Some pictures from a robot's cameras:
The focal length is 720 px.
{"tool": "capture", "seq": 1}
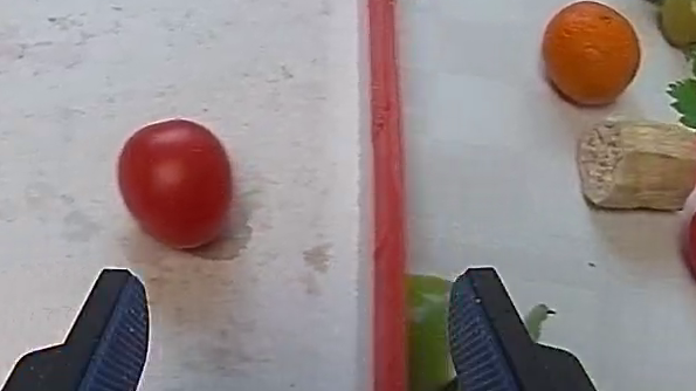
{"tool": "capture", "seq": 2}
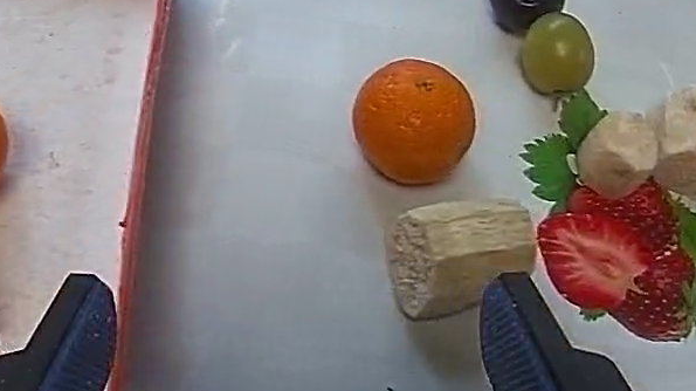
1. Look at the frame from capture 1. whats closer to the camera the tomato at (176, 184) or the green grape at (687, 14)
The tomato.
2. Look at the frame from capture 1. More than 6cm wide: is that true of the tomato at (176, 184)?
No.
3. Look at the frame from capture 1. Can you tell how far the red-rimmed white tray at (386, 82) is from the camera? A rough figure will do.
21cm.
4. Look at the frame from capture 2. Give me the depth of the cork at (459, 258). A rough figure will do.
18cm.
